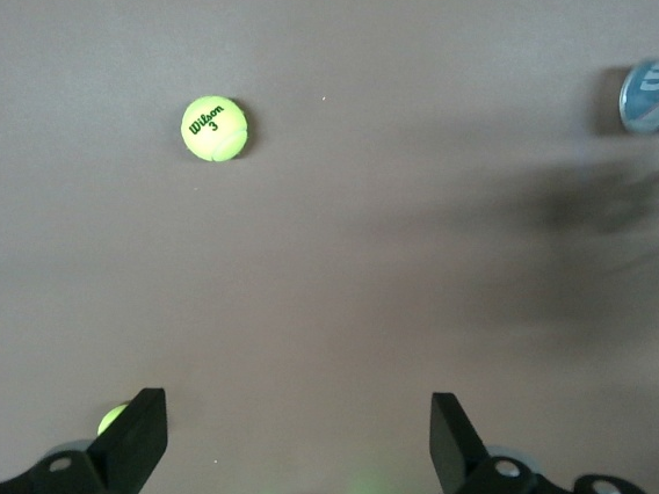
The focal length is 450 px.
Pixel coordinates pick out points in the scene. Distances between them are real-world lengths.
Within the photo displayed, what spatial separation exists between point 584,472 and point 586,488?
726mm

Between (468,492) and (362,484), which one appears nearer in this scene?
(468,492)

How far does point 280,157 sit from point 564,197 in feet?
1.139

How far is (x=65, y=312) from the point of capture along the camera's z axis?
0.578 metres

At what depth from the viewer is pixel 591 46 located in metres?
0.495

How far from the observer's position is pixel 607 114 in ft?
1.699

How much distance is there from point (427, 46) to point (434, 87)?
0.143 feet

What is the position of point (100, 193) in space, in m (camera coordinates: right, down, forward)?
(-0.274, -0.065, 0.533)

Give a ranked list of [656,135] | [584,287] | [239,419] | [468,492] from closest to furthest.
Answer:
[468,492] → [656,135] → [584,287] → [239,419]

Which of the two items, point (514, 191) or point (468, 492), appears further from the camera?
point (514, 191)

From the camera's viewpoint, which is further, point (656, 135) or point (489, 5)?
point (656, 135)

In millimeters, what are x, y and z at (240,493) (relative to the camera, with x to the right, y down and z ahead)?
(-134, 372, 674)

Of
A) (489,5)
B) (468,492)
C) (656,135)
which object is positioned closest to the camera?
(468,492)

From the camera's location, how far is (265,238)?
554 mm

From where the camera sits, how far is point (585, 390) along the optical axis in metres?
0.630

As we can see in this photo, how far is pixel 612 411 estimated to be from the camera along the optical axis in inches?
25.29

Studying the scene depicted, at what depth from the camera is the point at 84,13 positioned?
0.475m

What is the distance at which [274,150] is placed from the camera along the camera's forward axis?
20.55 inches

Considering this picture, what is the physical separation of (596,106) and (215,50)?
43.7 cm

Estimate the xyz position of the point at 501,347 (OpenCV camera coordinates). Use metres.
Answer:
(0.233, 0.136, 0.607)

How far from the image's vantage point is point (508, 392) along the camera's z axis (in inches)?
24.77

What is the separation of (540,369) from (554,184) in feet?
0.843

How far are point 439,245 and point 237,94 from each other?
29.9cm
